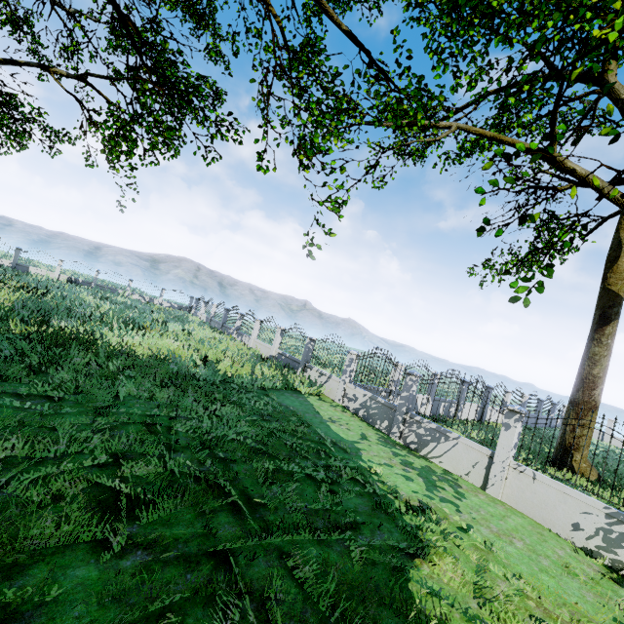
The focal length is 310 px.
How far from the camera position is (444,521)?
5.66 m

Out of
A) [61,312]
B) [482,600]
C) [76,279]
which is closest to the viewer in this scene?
[482,600]

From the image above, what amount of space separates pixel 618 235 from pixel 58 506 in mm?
19790

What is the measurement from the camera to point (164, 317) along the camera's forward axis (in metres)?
25.8

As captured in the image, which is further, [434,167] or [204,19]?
[204,19]

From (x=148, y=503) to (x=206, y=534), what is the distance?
2.97 feet

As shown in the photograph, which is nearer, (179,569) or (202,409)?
(179,569)

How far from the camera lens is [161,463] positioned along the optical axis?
4.95 metres

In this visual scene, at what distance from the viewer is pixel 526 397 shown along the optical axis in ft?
79.0

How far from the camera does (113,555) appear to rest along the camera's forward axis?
321 centimetres

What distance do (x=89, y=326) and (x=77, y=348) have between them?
168 inches

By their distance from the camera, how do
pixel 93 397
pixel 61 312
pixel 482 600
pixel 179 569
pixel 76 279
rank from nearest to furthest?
pixel 179 569 → pixel 482 600 → pixel 93 397 → pixel 61 312 → pixel 76 279

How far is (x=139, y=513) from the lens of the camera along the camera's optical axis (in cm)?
373

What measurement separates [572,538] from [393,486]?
4.17m

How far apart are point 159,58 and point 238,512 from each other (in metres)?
14.7

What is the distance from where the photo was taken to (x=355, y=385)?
13688mm

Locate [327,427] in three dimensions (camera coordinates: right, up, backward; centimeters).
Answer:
(46, -351, -947)

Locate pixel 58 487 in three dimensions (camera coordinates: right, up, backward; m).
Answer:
(-3.08, -2.13, -3.79)

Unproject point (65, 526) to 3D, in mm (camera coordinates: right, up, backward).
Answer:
(-2583, -2256, -3273)

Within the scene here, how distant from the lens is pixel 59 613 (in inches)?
101

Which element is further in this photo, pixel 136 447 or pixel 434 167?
pixel 434 167

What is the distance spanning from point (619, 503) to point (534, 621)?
11.6m

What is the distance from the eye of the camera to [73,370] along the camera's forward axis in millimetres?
7945
